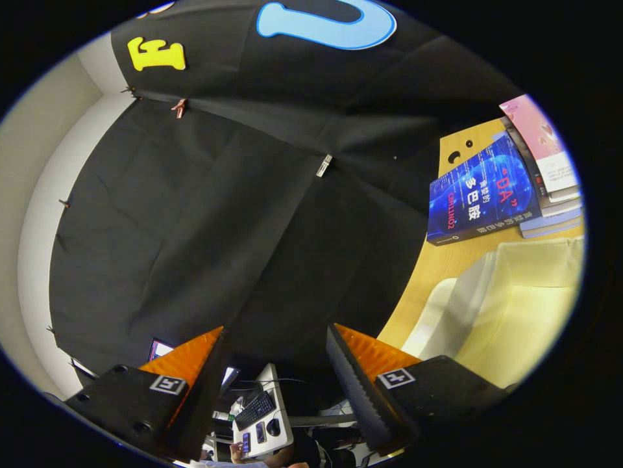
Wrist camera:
Give the depth of the point at (354, 194) relative to the camera. Reply in plain English.
Answer: About 32.6 inches from the camera.
Find the distance between the point at (294, 197) and the camera. Reply in plain English.
Answer: I'd say 30.6 inches.
What's the z-distance of the point at (412, 157) from the camera? Reply in plain English.
Answer: Looks like 28.2 inches.
